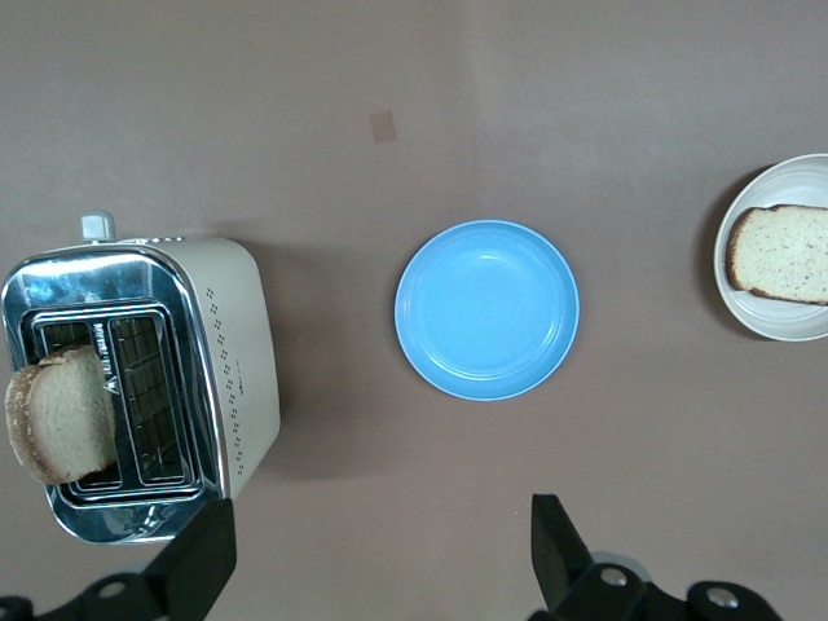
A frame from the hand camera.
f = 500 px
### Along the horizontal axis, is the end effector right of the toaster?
Yes.

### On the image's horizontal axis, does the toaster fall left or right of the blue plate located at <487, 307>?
left

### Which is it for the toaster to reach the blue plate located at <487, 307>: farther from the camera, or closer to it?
farther

